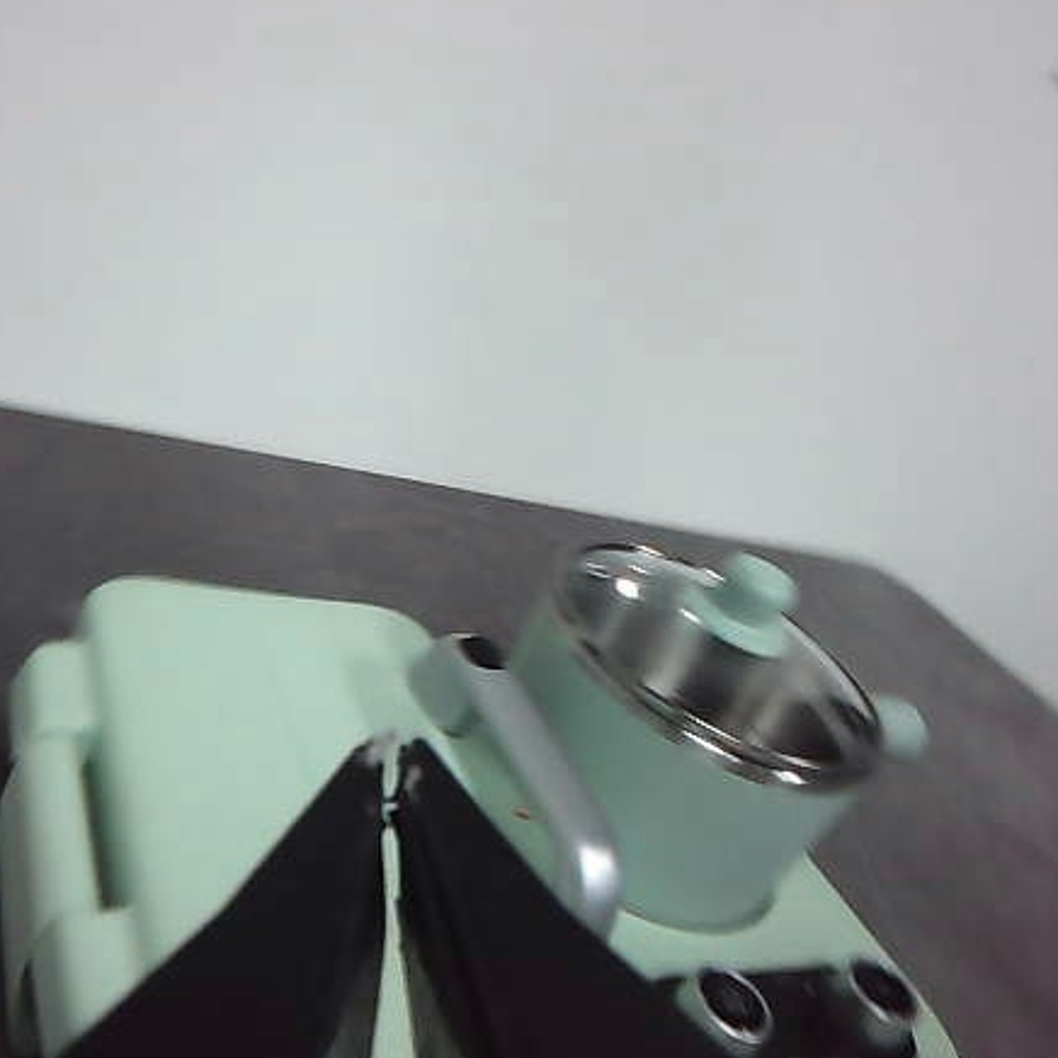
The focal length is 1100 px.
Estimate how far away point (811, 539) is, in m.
1.12
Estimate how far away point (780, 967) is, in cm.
45.6
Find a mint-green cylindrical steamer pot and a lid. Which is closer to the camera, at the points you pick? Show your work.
Mint-green cylindrical steamer pot: at (721, 741), depth ≈ 42.1 cm
Lid: at (700, 646), depth ≈ 47.9 cm
Compare the depths: 42.1 < 47.9
Answer: mint-green cylindrical steamer pot
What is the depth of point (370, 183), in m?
0.75
